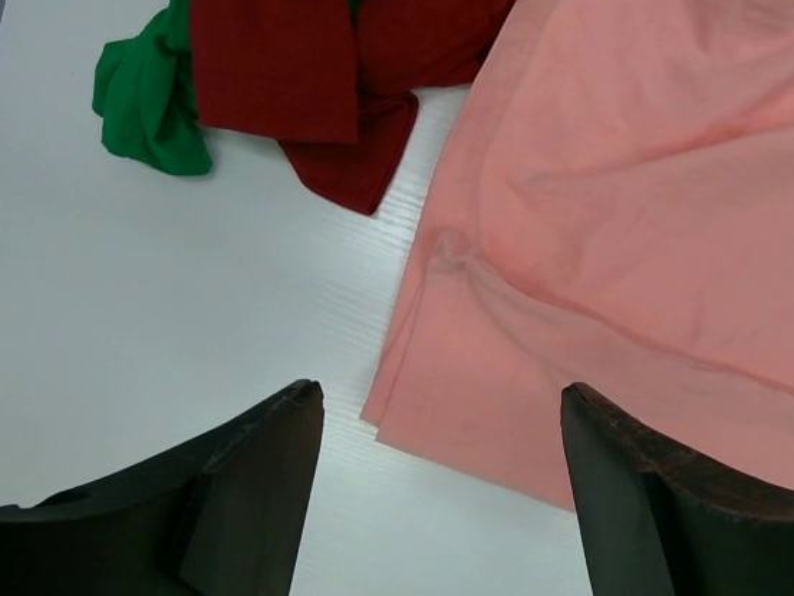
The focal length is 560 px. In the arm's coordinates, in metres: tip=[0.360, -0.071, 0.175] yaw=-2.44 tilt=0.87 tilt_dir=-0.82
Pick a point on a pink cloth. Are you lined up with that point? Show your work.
Pink cloth: at (671, 217)
Going straight down, the gripper lands at: (472, 355)
Gap right in the picture ≈ 0.105 m
Gap up in the picture ≈ 0.072 m
Picture right, in the arm's axes = (cos(yaw), sin(yaw)) = (cos(-2.44), sin(-2.44)) = (-0.764, -0.645)
Picture up, in the arm's axes = (-sin(yaw), cos(yaw)) = (0.645, -0.764)
Move = gap right · picture right + gap up · picture up = 0.105 · (-0.764, -0.645) + 0.072 · (0.645, -0.764) = (-0.034, -0.123) m
Target = tip + move = (0.360, -0.071) + (-0.034, -0.123) = (0.326, -0.194) m
Length of the move = √((-0.034)² + (-0.123)²) = 0.128 m
Lined up (within 0.02 m)? 0.128 ≥ 0.02, so no
